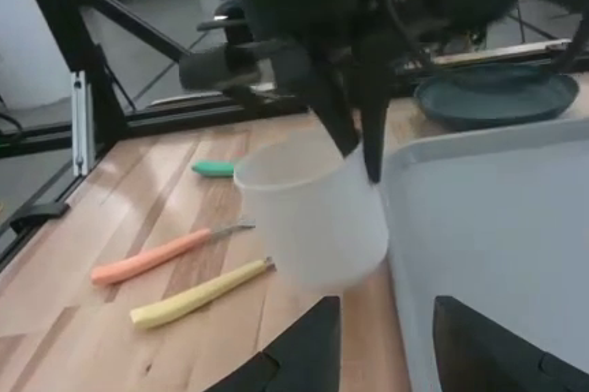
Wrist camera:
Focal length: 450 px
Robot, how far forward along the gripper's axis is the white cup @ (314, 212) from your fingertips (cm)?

14.6 cm

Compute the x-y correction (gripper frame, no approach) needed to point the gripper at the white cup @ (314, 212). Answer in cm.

Left: 2.8 cm and down: 2.1 cm

